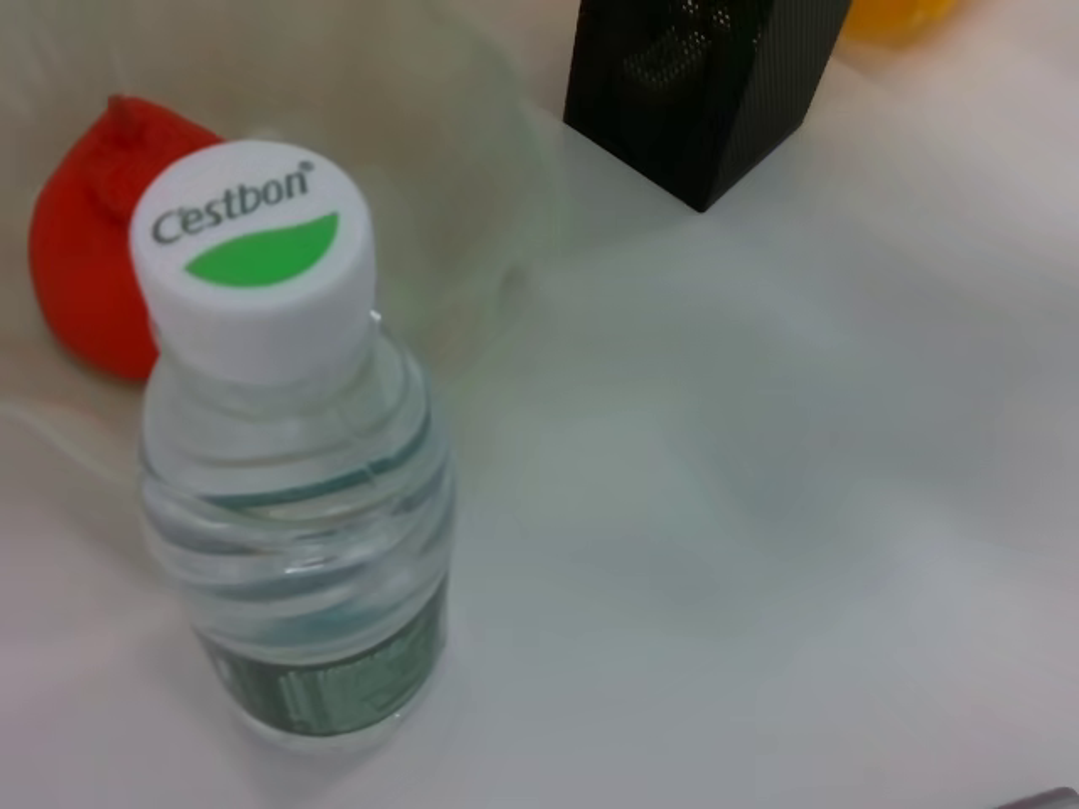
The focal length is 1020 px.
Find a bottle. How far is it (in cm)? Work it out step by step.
Position in the image: (295, 506)
Opposite edges: (142, 450), (447, 439)
Size in pixels = sqrt((447 - 142)**2 + (450 - 439)**2) = 305 px
True size ~ 5.6 cm
Distance from the camera = focal length * true size / size in pixels = 1020 * 5.6 / 305 = 18.7 cm
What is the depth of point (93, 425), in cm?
32.0
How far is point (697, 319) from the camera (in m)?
0.364
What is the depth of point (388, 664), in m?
0.230
